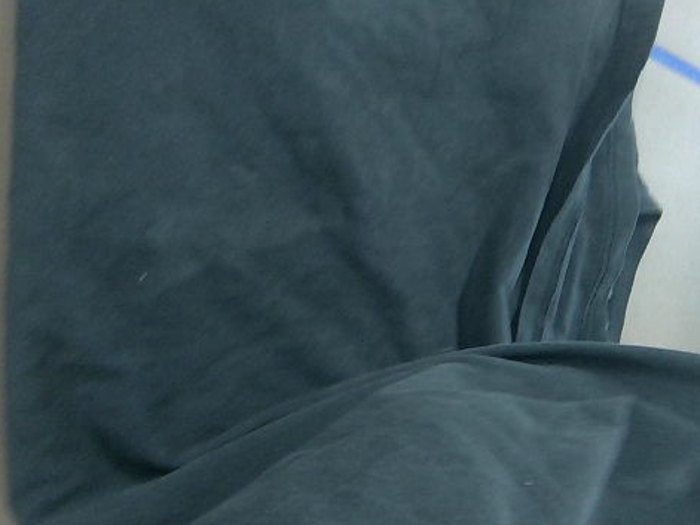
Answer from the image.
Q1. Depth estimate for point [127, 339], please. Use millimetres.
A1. 267 millimetres.

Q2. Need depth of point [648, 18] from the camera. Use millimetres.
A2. 422 millimetres.

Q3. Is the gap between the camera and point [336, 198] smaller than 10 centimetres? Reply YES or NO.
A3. NO.

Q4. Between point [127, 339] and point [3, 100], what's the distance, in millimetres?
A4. 95 millimetres.

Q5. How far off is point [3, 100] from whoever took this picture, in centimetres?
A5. 24.6 centimetres.

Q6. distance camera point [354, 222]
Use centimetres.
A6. 31.7 centimetres.

